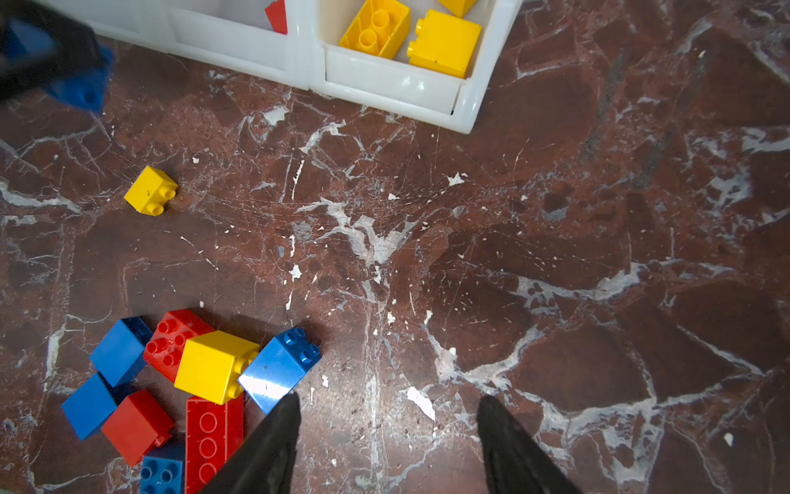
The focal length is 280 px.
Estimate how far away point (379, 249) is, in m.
0.217
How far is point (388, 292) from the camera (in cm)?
21.4
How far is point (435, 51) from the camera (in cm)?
18.7
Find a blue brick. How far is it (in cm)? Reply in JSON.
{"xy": [289, 355], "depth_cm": 18.6}
